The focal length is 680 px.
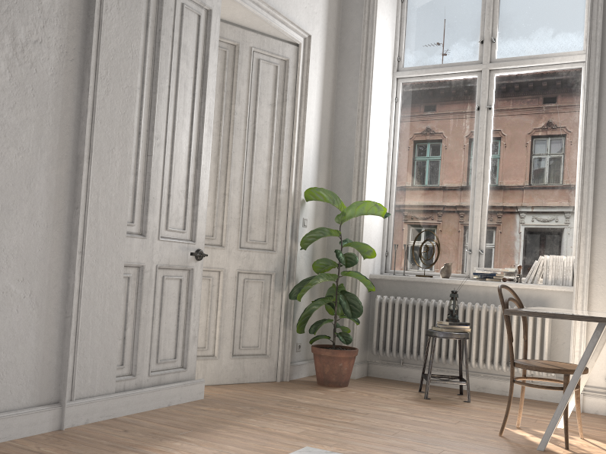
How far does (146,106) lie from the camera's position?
4.15m

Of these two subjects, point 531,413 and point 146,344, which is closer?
point 146,344

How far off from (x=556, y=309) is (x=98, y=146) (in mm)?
2961

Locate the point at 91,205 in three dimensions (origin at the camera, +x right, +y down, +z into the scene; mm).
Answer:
(-1165, -117, 3727)

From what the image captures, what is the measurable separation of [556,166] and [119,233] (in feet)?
12.4

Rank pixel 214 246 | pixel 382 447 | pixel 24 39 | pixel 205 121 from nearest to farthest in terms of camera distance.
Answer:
1. pixel 24 39
2. pixel 382 447
3. pixel 205 121
4. pixel 214 246

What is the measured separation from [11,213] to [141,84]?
123cm

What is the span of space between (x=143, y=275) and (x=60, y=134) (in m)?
1.01

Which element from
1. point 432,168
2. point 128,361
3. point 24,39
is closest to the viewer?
point 24,39

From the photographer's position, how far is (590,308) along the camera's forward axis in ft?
16.7

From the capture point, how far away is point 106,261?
151 inches

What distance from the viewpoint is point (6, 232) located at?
3.25 metres

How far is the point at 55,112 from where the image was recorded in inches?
138

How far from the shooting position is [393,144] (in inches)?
257

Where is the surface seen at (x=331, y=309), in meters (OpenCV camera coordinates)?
(0.25, 0.72, 5.83)

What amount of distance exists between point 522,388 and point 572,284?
58.9 inches

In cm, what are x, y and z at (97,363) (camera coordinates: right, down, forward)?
(-116, 77, 378)

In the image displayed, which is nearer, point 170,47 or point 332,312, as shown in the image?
point 170,47

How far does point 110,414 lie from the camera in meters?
3.83

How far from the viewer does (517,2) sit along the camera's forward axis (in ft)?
20.0

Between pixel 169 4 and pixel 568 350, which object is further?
pixel 568 350

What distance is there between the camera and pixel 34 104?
3.39 meters

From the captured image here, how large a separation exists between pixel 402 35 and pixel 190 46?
2.75 m
